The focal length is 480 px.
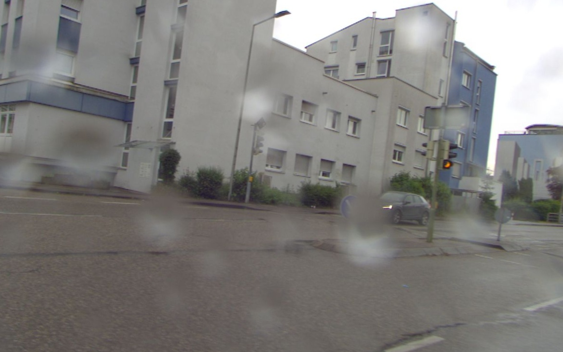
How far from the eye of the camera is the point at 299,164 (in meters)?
30.7

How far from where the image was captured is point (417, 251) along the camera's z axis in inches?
498

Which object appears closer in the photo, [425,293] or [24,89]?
[425,293]

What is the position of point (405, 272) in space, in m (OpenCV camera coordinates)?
(2.41, 1.82, 9.64)

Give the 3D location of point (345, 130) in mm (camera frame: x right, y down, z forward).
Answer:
(4452, -3069, 33912)

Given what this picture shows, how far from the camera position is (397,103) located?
36655 millimetres

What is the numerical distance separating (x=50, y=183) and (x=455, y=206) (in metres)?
31.7

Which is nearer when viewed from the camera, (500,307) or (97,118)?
(500,307)

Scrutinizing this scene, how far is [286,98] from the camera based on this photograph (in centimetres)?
2936

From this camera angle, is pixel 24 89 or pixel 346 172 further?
pixel 346 172

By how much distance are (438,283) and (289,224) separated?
25.9 feet

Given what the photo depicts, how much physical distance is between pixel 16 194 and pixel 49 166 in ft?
29.3

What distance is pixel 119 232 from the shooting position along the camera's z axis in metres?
9.59

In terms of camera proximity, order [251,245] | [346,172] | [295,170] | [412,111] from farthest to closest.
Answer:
[412,111] > [346,172] > [295,170] > [251,245]

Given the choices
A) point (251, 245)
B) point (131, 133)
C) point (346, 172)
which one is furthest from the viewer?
point (346, 172)

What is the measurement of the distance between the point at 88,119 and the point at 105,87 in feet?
6.45

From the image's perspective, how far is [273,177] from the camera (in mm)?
28526

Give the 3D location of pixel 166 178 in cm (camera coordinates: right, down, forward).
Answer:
(-524, 13, 2131)

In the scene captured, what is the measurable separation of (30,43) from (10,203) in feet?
45.2

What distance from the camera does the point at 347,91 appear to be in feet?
111

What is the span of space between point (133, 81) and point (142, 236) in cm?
1867

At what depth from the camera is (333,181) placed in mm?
33274

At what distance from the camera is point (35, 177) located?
22613mm
